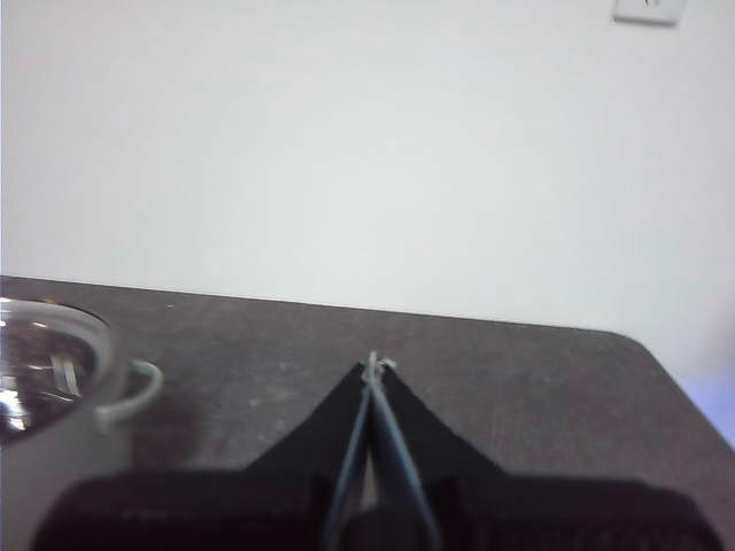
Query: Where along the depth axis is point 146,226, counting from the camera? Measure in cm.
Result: approximately 80.4 cm
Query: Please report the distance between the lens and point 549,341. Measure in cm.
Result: approximately 79.2 cm
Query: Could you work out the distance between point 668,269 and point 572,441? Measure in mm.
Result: approximately 355 mm
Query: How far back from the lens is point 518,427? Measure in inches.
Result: approximately 23.1 in
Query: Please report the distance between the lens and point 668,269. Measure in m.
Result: approximately 0.776 m
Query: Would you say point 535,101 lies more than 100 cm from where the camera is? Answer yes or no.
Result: no
